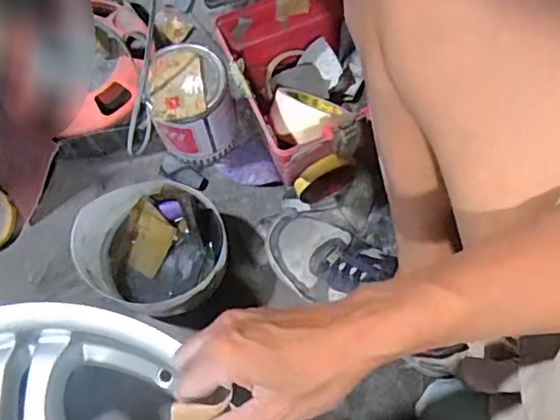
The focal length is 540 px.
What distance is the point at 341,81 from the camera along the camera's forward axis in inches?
28.37

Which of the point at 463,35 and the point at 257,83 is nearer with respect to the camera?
the point at 463,35

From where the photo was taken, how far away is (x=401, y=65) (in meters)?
0.34

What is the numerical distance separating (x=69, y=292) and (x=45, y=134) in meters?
0.19

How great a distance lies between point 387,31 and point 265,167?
388 mm

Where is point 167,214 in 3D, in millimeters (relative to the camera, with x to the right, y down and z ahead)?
(-137, 6, 658)

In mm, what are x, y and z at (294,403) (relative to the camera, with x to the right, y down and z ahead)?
(9, 117, 327)

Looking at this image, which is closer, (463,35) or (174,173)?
(463,35)

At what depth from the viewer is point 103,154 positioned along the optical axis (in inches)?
27.34

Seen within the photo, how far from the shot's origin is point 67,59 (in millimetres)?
689

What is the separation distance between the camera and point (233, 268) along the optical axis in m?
0.68

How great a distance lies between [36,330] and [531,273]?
0.40 metres

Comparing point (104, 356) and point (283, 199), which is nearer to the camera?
point (104, 356)

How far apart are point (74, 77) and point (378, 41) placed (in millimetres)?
470

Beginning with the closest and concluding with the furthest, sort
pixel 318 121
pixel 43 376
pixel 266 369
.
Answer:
pixel 266 369, pixel 43 376, pixel 318 121

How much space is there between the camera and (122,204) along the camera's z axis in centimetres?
63.0

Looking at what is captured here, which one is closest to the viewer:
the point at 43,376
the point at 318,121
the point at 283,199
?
the point at 43,376

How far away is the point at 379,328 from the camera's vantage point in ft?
1.04

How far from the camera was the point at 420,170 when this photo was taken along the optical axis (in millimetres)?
425

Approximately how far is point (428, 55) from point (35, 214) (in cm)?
56.0

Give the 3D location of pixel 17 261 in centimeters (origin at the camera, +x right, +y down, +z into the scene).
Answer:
(-33.0, 6.5, 68.1)

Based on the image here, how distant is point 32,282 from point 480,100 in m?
0.56

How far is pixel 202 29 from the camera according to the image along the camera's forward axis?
0.80 metres
